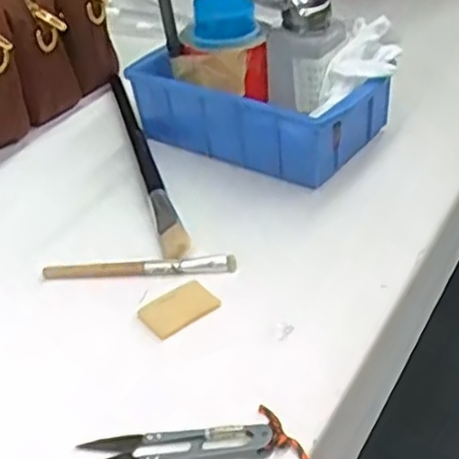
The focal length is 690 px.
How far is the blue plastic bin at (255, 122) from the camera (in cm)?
59.2
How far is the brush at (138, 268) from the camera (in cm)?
47.6
